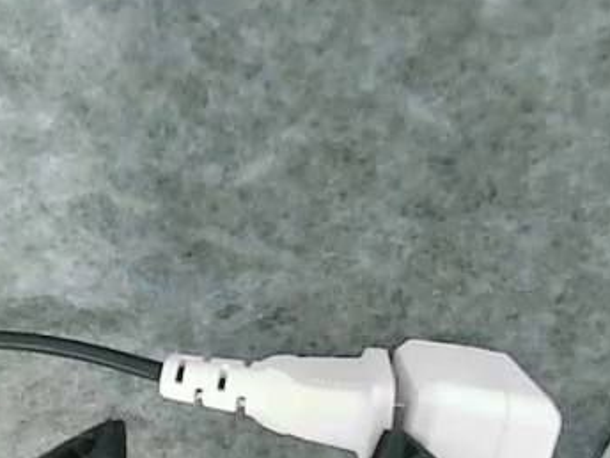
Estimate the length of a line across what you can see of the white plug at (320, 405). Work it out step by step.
Physical size ≈ 3.3 cm
Endpoints: (199, 405), (391, 405)
Apparent size = 391 - 199 = 192 px
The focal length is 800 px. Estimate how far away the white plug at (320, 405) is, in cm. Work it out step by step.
Distance = focal length · physical size / apparent size = 800 · 3.3 / 192 = 13.8 cm
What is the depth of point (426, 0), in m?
0.127
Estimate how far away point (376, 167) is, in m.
0.135
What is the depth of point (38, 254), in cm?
14.2
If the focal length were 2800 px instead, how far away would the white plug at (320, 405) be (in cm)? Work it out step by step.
Distance = focal length · physical size / apparent size = 2800 · 3.3 / 192 = 48.1 cm
